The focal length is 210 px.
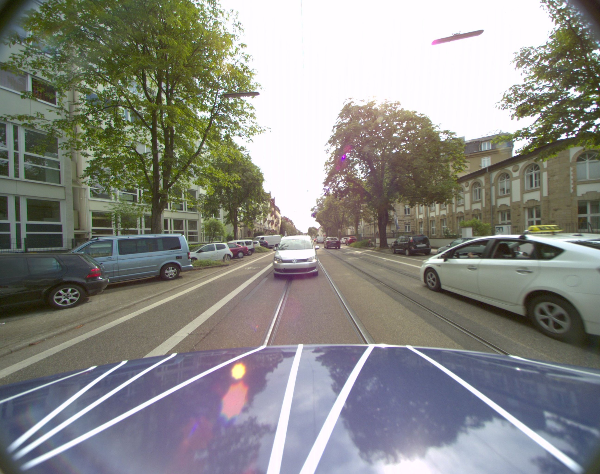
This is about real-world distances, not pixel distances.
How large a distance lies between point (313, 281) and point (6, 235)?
1565cm

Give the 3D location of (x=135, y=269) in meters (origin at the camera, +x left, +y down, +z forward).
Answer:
(6.27, 1.14, 7.99)

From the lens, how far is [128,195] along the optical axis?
1879cm

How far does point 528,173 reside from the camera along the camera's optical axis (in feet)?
59.3

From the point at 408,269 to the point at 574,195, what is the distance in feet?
52.7

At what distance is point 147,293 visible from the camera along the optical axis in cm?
710

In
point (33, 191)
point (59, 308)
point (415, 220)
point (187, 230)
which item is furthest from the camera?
point (415, 220)

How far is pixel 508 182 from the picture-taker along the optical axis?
773 inches

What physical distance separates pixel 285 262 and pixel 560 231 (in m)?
21.2

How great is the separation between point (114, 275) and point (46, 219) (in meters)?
12.5

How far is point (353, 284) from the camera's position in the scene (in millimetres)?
7343

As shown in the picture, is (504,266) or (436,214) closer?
(504,266)

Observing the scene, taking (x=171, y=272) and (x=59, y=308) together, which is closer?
(x=59, y=308)

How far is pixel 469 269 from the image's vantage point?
14.6ft

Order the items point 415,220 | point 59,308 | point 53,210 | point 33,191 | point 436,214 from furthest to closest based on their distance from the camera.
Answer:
point 415,220, point 436,214, point 53,210, point 33,191, point 59,308

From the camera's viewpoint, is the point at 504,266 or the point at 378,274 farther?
the point at 378,274

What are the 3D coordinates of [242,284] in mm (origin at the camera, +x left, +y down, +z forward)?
(2240, 1716, 8032)

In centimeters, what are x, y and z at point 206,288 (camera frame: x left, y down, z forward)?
(345, 179, 764)

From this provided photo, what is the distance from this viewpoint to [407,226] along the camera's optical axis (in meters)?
45.1

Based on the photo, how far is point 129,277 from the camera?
308 inches

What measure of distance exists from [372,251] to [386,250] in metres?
1.35

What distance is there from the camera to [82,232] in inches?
604

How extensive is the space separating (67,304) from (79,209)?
52.9ft
